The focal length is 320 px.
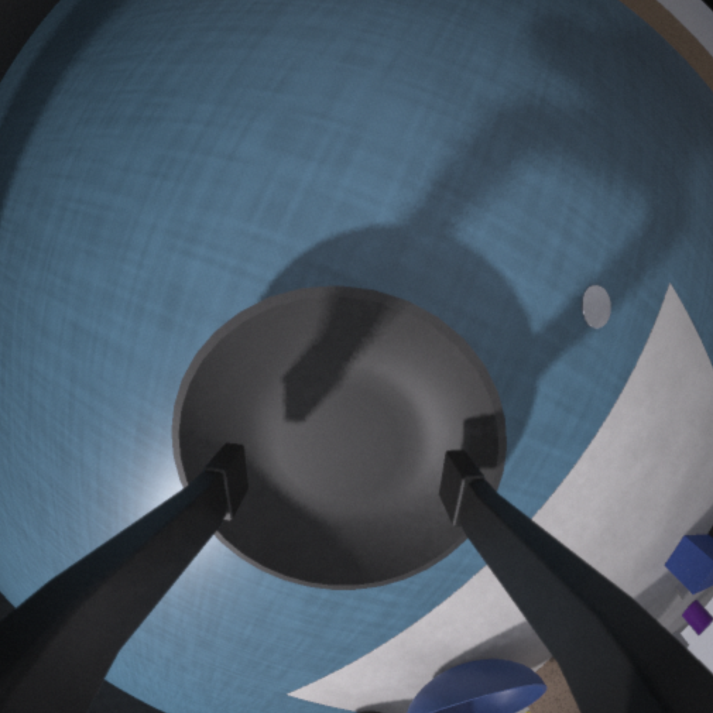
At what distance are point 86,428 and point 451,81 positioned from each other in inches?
9.36

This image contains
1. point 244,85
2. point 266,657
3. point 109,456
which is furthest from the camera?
point 266,657

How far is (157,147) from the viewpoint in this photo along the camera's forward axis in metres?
0.099

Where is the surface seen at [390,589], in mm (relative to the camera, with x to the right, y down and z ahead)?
(18, 118, 130)

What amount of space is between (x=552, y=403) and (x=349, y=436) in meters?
0.086

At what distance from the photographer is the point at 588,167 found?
0.325 feet

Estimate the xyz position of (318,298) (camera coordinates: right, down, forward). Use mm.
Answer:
(-10, -16, 86)

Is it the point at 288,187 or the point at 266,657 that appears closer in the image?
the point at 288,187

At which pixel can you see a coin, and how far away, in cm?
[595, 307], 10.7 cm

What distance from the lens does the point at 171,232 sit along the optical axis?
0.106m

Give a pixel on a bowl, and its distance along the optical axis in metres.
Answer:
(339,432), 0.113 metres

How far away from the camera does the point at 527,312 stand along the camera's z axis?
0.360 ft

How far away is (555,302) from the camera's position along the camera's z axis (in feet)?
0.357

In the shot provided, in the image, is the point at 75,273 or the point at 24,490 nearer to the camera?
the point at 75,273

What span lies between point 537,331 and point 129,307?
16.8 centimetres

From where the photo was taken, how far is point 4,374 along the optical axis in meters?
0.115

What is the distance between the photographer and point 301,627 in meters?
0.136

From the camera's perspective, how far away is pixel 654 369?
0.112 metres

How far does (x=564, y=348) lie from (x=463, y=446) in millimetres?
60
